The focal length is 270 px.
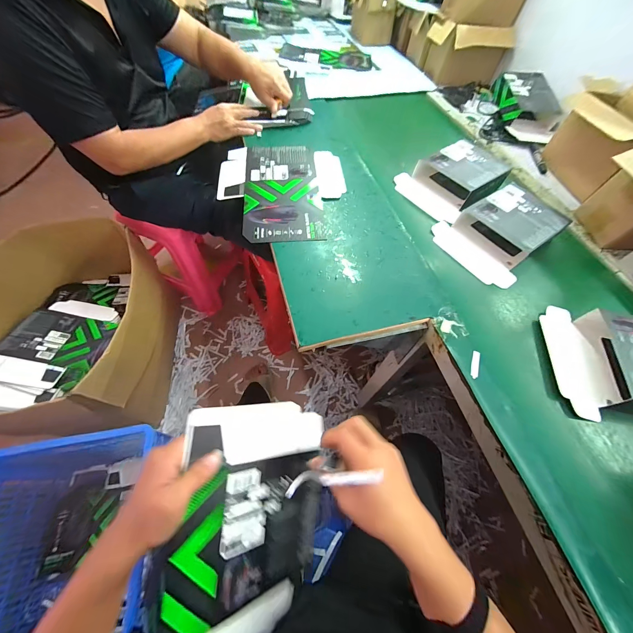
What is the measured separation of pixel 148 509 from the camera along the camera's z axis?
0.273m

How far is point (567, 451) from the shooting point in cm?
38.9

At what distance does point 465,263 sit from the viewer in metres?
0.583

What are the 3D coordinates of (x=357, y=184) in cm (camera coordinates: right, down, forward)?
(10.4, -33.8, 68.7)

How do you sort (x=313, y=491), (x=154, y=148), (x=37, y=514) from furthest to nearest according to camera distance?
1. (x=37, y=514)
2. (x=154, y=148)
3. (x=313, y=491)

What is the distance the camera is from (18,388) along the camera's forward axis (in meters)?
0.775

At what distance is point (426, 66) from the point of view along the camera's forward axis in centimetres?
108.7

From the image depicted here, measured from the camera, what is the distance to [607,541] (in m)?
0.334

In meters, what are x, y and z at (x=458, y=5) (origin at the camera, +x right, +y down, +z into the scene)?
(0.477, -1.046, 0.899)

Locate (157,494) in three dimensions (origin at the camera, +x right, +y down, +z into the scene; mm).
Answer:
(-166, 186, 278)

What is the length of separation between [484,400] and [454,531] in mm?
924

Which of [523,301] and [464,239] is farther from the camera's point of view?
[464,239]

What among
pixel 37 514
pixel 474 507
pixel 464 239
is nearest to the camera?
pixel 464 239

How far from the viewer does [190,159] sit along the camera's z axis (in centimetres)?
89.3

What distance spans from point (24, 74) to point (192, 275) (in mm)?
701

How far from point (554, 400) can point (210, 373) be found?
116.0 centimetres

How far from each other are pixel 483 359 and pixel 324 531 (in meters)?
0.493

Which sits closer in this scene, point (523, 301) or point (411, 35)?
point (523, 301)

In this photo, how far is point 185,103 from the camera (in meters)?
1.346

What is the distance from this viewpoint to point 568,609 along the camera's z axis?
334mm

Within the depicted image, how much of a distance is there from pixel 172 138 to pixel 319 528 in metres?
1.055

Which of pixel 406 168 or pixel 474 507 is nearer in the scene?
pixel 406 168

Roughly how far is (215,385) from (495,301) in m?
1.083
